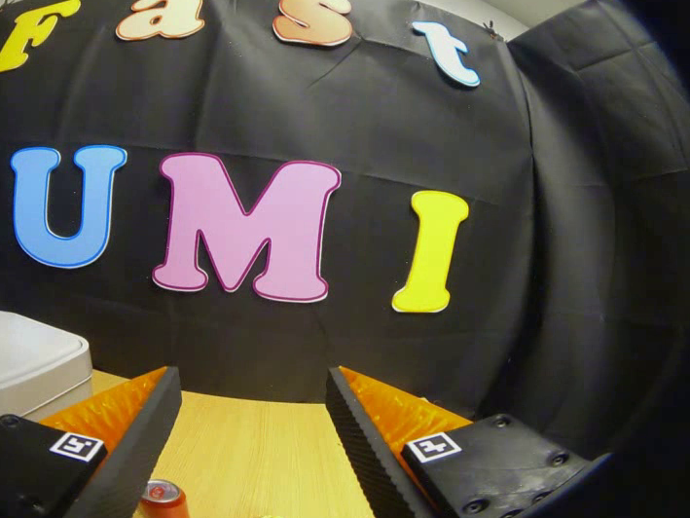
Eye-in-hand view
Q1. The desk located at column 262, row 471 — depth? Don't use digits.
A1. two hundred seventy-one millimetres

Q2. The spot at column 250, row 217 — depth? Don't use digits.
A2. four hundred twenty-seven millimetres

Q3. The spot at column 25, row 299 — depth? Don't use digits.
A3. three hundred forty-four millimetres

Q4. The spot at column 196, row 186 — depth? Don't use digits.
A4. three hundred ninety-six millimetres

